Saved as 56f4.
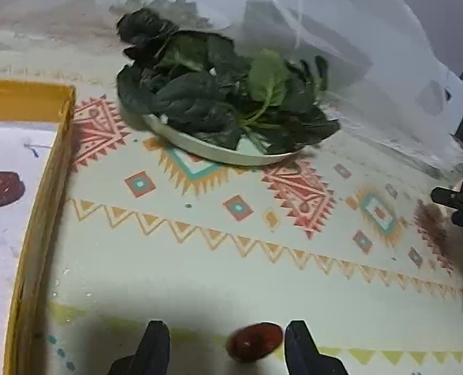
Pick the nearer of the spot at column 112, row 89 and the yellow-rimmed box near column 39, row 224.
The yellow-rimmed box near column 39, row 224
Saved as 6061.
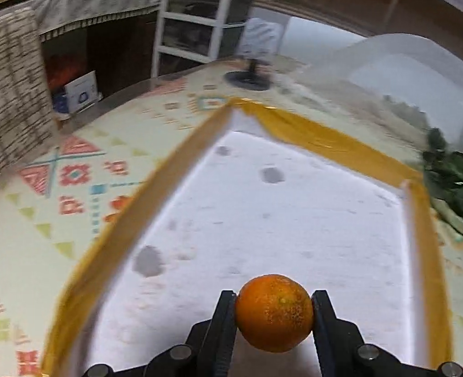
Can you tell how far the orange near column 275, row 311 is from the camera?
97 mm
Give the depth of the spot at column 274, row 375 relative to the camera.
137 mm
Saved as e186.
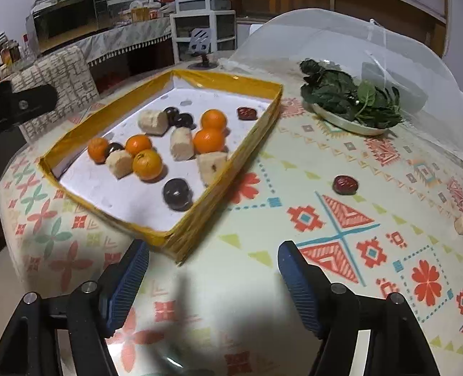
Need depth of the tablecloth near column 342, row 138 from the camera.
304 mm
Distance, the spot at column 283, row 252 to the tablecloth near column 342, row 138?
265 mm
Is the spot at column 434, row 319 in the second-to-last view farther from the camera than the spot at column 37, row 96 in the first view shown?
No
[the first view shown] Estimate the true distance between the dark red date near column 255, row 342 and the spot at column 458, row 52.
1735 mm
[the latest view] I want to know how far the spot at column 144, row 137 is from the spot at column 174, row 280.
168 mm
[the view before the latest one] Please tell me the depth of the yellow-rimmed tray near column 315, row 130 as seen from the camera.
294 mm
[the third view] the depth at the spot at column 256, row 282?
161 mm
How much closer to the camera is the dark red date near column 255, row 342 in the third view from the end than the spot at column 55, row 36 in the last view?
540 mm
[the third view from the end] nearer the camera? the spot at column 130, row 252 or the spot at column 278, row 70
The spot at column 130, row 252
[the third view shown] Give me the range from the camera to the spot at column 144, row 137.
244 mm
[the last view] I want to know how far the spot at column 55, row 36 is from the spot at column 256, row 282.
1421 mm
